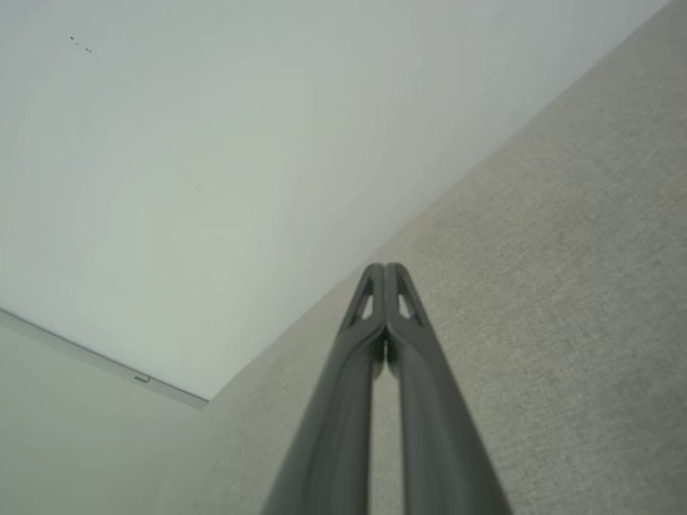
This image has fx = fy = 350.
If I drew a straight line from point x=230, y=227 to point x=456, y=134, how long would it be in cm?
45.9
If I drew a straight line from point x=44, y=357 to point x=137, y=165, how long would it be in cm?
64.3
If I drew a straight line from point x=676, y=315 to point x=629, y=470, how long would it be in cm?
7.3
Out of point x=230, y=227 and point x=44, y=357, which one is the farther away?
point x=44, y=357
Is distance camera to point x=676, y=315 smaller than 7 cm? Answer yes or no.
No.
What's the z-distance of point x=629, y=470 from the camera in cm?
12.9
